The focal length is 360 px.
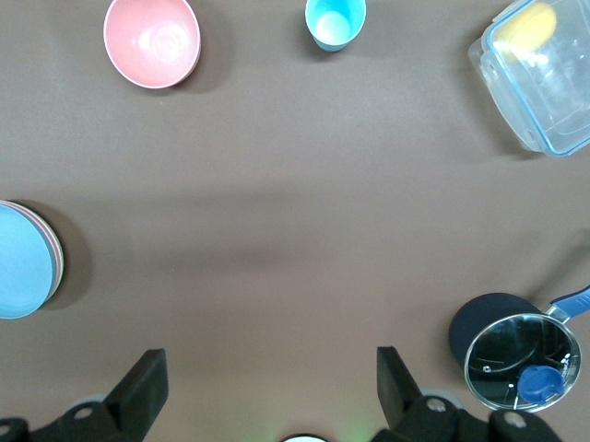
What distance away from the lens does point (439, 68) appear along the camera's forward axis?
529mm

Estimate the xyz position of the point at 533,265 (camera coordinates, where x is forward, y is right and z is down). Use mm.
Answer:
(586, 391, 72)

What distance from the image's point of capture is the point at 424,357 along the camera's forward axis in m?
0.635

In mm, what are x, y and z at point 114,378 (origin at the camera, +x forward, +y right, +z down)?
(680, -351, 300)

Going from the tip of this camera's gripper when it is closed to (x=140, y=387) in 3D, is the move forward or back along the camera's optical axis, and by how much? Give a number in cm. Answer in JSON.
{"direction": "back", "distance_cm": 4.1}

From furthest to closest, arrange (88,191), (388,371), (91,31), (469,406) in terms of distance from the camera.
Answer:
(469,406), (88,191), (91,31), (388,371)

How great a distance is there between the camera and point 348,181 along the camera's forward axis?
1.881 ft

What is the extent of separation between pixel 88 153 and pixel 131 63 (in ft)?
0.551

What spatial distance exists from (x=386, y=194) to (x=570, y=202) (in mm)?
289

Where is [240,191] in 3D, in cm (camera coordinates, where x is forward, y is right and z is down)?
(58.8, -9.4, -5.0)

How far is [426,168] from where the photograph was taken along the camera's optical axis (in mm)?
562

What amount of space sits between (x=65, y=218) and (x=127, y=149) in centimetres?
17.1

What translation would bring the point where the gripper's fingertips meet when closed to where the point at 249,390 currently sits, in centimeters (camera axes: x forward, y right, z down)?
(50.6, -8.0, 25.9)

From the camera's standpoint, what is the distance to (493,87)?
500 millimetres

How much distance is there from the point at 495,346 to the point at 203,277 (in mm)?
488

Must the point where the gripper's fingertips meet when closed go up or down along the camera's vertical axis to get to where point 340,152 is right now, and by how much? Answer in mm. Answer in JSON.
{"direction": "up", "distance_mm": 170}

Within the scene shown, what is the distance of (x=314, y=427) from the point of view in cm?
68.0

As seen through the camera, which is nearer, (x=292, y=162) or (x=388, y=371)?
(x=388, y=371)

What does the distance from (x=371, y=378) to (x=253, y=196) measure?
0.393 m

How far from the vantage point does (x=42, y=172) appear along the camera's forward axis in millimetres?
600

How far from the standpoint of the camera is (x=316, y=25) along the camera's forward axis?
1.702 ft

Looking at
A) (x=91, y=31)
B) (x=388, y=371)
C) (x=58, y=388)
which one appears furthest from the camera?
(x=58, y=388)

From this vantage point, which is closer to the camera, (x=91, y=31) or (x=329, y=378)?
(x=91, y=31)

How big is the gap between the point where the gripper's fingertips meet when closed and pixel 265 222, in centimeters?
43.9

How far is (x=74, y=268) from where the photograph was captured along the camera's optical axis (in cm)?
63.6

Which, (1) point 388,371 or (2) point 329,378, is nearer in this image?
(1) point 388,371

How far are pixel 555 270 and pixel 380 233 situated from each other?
0.976ft
